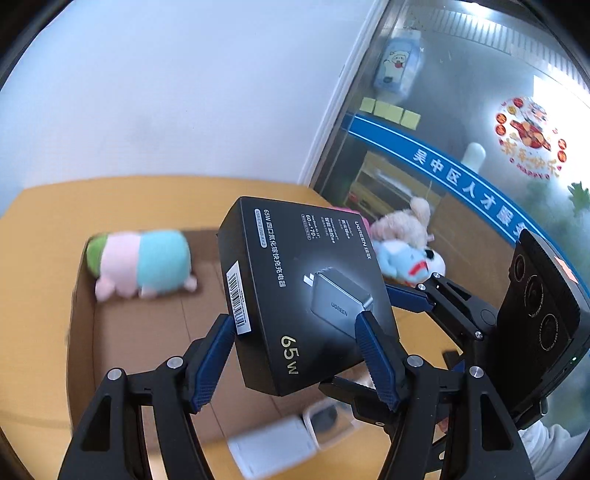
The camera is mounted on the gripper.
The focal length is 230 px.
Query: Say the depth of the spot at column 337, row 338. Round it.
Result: Approximately 5 in
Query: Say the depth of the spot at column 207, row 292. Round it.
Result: Approximately 16 in
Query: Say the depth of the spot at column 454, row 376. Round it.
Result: Approximately 3 in
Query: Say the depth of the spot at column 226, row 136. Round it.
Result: Approximately 30 in
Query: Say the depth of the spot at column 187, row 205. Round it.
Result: Approximately 25 in
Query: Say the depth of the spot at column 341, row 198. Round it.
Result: Approximately 43 in
